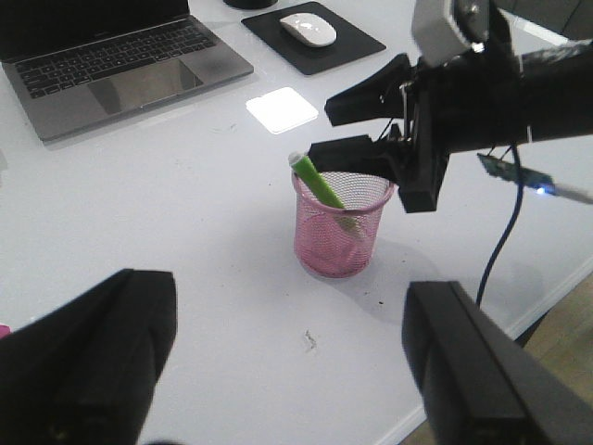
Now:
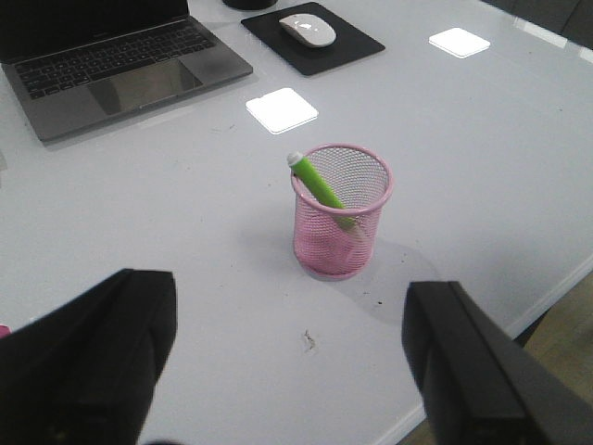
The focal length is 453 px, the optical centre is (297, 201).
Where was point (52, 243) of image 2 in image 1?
[52, 242]
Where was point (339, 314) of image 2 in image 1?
[340, 314]
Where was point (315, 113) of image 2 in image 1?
[315, 113]
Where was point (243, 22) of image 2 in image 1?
[243, 22]
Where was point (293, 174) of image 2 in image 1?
[294, 174]
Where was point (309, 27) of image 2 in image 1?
[309, 26]
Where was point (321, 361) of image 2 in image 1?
[321, 360]
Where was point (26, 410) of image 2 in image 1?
on the gripper
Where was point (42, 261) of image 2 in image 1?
[42, 261]
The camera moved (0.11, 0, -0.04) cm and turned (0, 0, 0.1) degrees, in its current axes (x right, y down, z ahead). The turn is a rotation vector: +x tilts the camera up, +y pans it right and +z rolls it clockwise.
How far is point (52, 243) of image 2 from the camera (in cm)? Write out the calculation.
Same point in image 1: (52, 242)
Lens distortion: small
Without the rotation = (52, 242) rotated by (0, 0, -0.1) degrees = (52, 242)
Shift in y = 242 - 243 = -1 px, too small to triangulate
Depth by eye: about 45.5 cm
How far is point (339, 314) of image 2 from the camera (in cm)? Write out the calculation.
Same point in image 1: (340, 314)
Lens distortion: small
Without the rotation = (340, 314) rotated by (0, 0, -0.1) degrees = (340, 314)
Shift in x = 340 - 339 = 1 px, too small to triangulate
Depth by eye: about 41.2 cm
